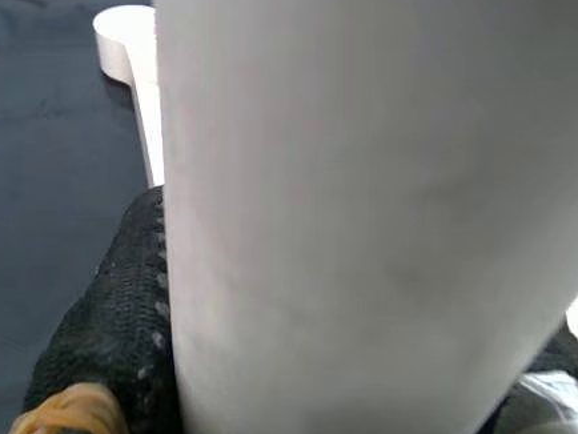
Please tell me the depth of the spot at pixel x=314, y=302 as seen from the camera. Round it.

~6 centimeters

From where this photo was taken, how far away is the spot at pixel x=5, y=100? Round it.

~34 centimeters

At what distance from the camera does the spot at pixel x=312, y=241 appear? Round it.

~6 centimeters

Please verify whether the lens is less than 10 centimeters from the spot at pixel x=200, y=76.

Yes

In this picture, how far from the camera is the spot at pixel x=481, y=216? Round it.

~6 centimeters

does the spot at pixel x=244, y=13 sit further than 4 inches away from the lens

No

